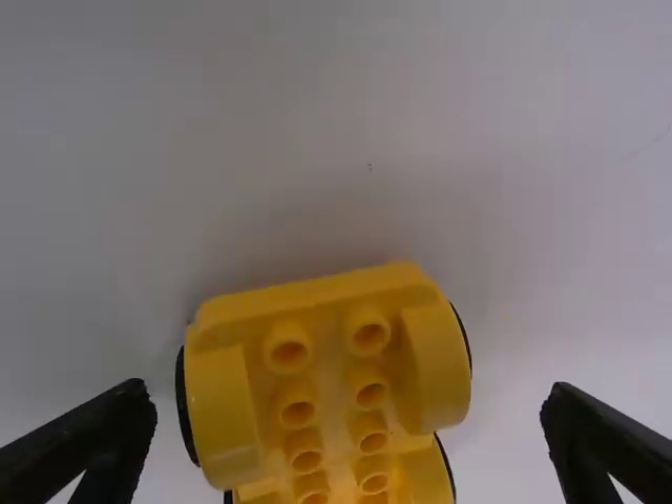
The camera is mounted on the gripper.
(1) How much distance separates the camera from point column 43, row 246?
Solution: 8.0 cm
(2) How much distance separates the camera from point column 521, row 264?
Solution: 11.4 cm
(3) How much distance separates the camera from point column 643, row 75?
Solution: 9.6 cm
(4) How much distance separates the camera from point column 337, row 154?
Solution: 8.7 cm
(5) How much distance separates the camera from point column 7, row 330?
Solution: 8.6 cm
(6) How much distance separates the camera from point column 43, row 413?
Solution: 9.7 cm
